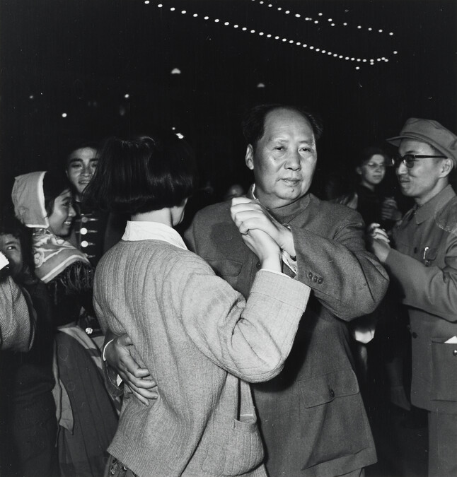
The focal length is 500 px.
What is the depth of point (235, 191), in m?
3.197
